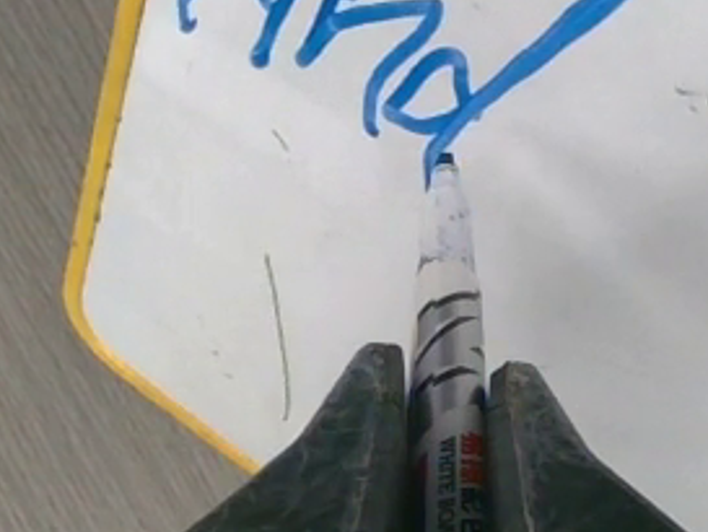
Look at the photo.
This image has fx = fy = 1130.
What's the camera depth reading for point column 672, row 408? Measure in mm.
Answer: about 222 mm
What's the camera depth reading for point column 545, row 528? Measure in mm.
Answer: about 88 mm
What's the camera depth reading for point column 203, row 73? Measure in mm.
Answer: about 244 mm
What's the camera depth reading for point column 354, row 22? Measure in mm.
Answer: about 213 mm
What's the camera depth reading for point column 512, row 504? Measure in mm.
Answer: about 96 mm
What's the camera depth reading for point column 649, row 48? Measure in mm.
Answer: about 180 mm
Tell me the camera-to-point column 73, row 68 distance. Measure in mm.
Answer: about 364 mm
